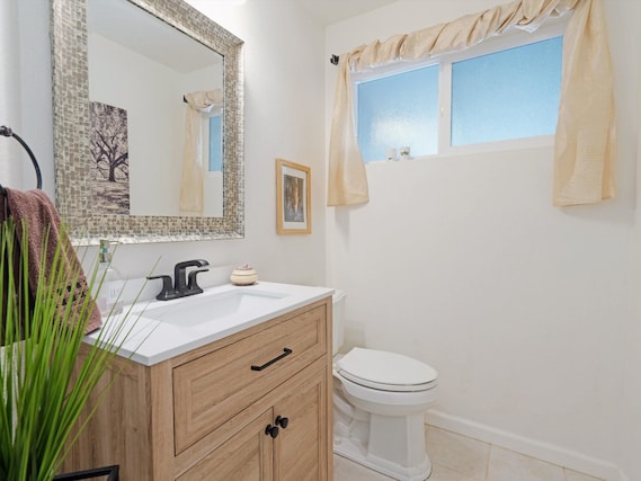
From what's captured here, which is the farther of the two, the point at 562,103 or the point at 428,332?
the point at 428,332

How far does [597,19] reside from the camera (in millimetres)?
1487

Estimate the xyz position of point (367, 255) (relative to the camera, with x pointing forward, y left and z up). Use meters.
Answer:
(2.15, -0.31, -0.10)

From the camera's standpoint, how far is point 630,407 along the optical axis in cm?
150

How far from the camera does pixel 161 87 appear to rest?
1.19m

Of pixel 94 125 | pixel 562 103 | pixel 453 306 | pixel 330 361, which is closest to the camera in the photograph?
pixel 94 125

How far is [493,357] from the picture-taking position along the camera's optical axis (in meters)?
1.82

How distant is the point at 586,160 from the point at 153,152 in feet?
6.00

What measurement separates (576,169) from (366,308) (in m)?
1.32

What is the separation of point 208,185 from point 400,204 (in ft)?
3.82

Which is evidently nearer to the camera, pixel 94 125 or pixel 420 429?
pixel 94 125

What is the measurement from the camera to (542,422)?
172 centimetres

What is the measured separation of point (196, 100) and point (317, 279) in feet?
4.23

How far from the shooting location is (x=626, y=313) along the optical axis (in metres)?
1.55

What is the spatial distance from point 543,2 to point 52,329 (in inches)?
86.3

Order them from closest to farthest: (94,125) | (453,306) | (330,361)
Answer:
(94,125), (330,361), (453,306)

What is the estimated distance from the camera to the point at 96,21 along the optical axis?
3.26ft

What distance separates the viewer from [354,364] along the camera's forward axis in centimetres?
168

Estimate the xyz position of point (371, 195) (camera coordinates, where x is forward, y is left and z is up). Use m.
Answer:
(2.12, -0.33, 0.29)

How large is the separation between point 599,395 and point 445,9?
2.15 m

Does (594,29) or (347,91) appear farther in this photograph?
(347,91)

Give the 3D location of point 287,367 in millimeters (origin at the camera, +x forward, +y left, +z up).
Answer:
(1046, 106, -408)

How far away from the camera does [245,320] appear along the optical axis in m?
0.87
